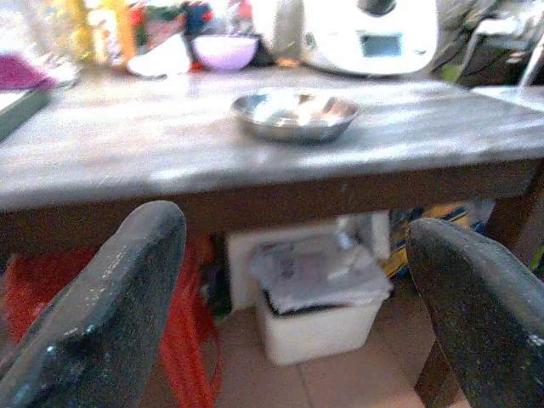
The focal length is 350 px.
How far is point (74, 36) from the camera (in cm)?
75.0
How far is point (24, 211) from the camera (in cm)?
31.3
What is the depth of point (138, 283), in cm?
6.8
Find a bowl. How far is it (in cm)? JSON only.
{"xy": [287, 115], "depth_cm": 46.6}
